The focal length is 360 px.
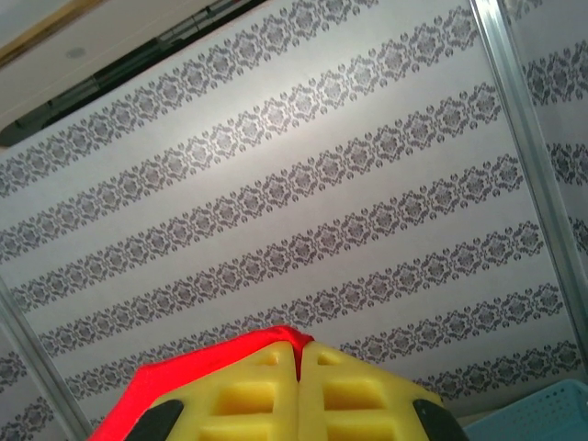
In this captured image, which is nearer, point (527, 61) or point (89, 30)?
point (527, 61)

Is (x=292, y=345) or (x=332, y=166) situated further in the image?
(x=332, y=166)

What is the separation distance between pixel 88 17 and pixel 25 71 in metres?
0.612

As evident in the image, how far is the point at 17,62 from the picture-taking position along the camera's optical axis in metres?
2.460

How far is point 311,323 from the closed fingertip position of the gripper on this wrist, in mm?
730

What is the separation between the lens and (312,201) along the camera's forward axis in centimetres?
73.4

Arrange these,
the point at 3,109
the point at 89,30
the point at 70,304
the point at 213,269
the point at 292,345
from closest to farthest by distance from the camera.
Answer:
the point at 292,345 → the point at 213,269 → the point at 70,304 → the point at 89,30 → the point at 3,109

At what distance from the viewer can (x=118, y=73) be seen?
7.946 feet

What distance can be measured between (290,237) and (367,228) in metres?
0.158

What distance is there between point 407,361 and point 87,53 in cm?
272.3

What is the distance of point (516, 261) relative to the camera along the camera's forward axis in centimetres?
69.6

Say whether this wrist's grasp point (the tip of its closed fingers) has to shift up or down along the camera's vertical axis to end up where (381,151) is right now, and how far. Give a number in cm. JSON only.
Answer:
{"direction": "up", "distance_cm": 17.5}

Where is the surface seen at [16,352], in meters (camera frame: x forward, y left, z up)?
(0.883, 0.685, -0.316)

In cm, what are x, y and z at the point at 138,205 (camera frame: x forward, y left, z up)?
(79.5, 34.4, 4.2)

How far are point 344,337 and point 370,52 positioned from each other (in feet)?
1.898

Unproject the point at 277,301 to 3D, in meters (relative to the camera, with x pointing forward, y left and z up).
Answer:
(0.799, 0.036, -0.171)

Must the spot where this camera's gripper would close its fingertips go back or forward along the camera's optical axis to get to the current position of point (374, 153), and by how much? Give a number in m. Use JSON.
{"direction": "forward", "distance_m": 0.599}

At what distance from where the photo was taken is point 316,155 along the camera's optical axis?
0.711m

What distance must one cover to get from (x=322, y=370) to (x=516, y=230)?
2.421ft

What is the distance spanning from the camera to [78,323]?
89.2 centimetres

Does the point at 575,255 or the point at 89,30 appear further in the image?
the point at 89,30

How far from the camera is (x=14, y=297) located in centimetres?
90.0

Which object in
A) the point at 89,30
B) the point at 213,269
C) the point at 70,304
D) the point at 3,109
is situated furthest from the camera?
the point at 3,109

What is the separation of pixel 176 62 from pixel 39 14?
7.589 feet

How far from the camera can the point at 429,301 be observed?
74.4 centimetres

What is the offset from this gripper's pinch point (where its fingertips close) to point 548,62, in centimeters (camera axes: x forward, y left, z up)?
(43.4, -37.5, 27.5)

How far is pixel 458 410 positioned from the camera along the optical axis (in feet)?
2.582
